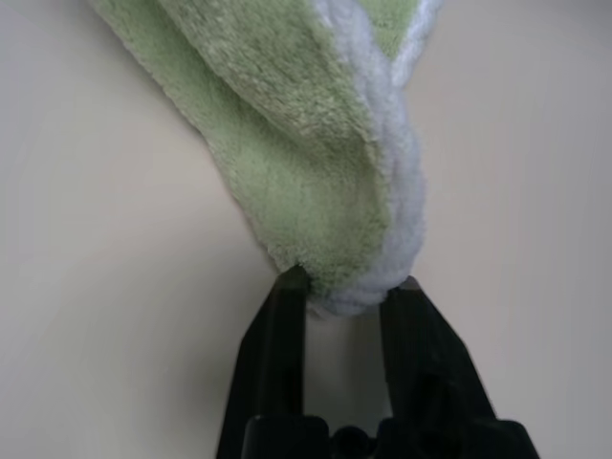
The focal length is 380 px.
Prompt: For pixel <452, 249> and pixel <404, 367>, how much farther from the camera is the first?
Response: 7 centimeters

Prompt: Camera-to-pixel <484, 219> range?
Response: 15 centimeters

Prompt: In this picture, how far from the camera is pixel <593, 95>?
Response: 17 centimeters

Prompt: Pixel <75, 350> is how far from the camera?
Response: 14 centimeters

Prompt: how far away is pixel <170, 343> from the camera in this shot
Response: 14 centimeters

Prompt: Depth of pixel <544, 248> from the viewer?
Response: 15 centimeters

